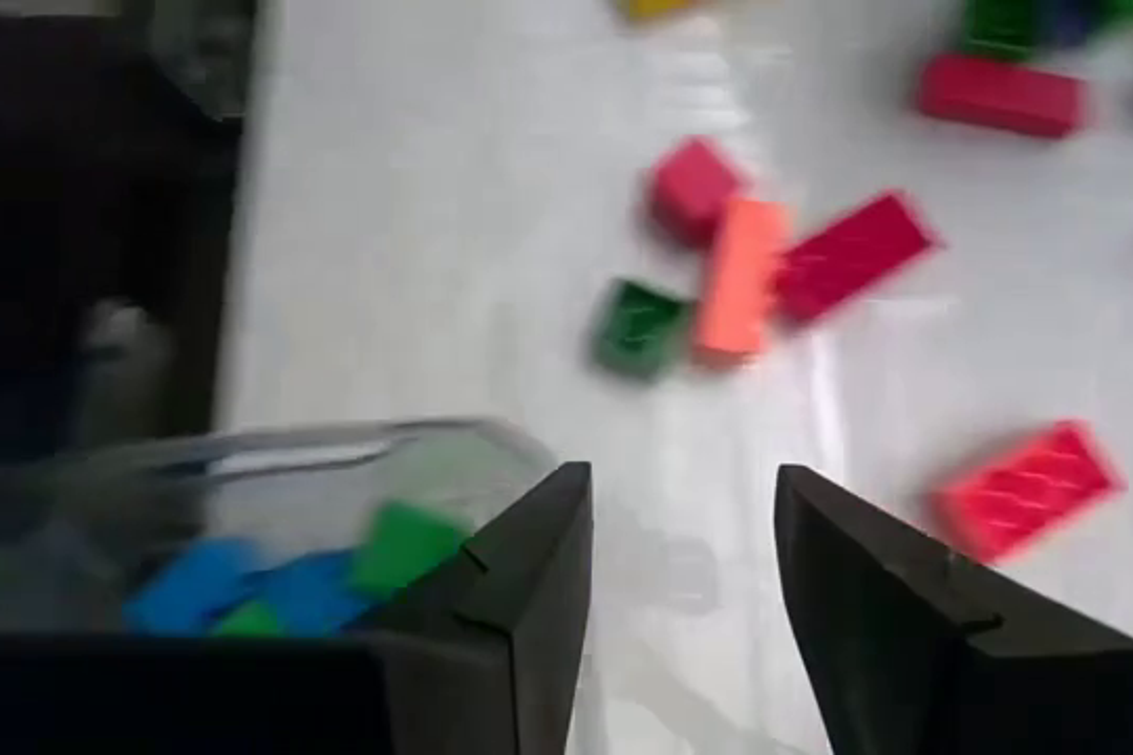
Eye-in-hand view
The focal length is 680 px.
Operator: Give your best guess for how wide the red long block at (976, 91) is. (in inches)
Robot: 1.1
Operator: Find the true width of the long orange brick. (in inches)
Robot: 1.0
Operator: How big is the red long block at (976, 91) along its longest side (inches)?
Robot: 2.9
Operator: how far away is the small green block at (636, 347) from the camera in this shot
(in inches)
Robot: 10.6
